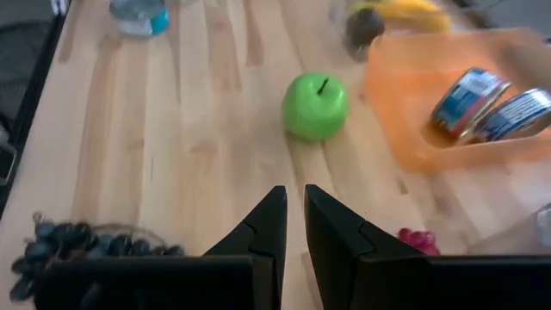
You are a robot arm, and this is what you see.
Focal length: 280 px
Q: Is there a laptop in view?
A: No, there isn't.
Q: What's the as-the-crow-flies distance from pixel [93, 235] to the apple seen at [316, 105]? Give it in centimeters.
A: 26.2
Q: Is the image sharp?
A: No, it's somewhat blurry.
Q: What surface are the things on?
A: They are on a light wooden tabletop.
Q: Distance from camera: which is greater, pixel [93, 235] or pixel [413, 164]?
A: pixel [413, 164]
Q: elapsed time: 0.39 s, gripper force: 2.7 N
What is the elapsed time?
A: 0.39 s
